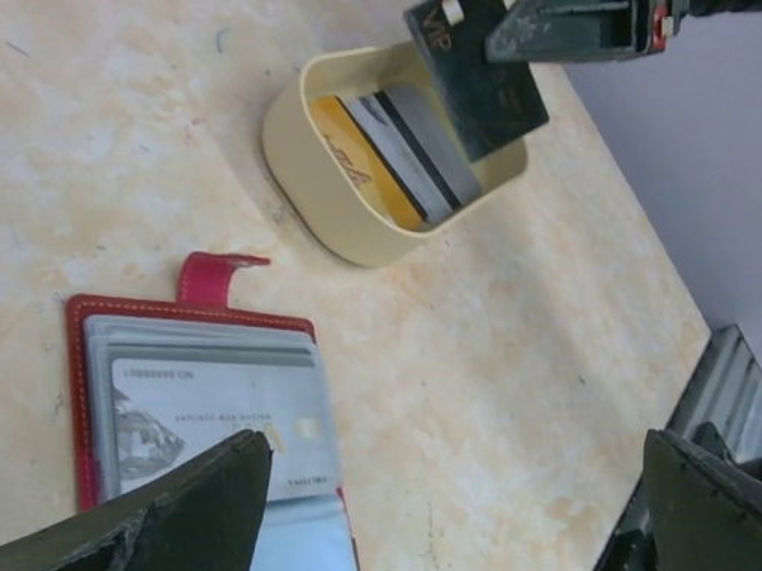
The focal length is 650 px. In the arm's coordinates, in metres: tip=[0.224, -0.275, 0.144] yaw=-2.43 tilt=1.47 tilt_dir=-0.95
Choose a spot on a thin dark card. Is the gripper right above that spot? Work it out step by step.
Thin dark card: pixel (478, 76)
Spot straight below the gripper: (206, 562)
Offset right in the picture ≈ 0.059 m
Offset up in the picture ≈ 0.253 m
Picture right, in the arm's axes = (cos(yaw), sin(yaw)) = (cos(-2.43), sin(-2.43)) = (-0.757, -0.653)
Picture up, in the arm's axes = (-sin(yaw), cos(yaw)) = (0.653, -0.757)
Move = offset right × picture right + offset up × picture up = 0.059 × (-0.757, -0.653) + 0.253 × (0.653, -0.757) = (0.121, -0.230) m
New position = tip + move = (0.224, -0.275) + (0.121, -0.230) = (0.345, -0.505) m
Distance to move = √(0.121² + (-0.230)²) = 0.260 m
Lined up (within 0.02 m)? 0.260 ≥ 0.02, so no
